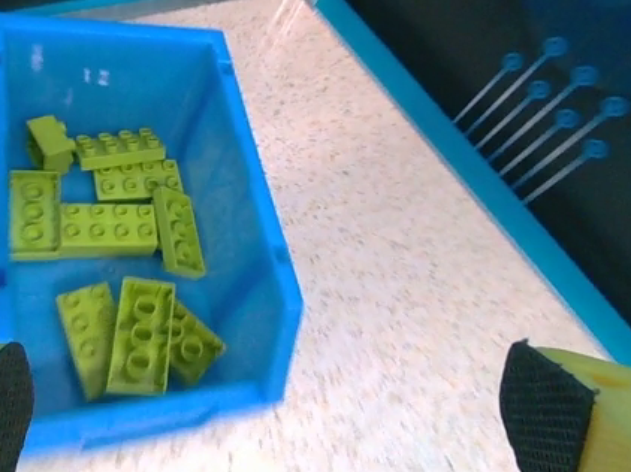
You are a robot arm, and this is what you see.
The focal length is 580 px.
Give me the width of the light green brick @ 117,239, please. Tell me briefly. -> Just about 36 millimetres.
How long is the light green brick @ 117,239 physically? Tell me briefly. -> I'd guess 62 millimetres.
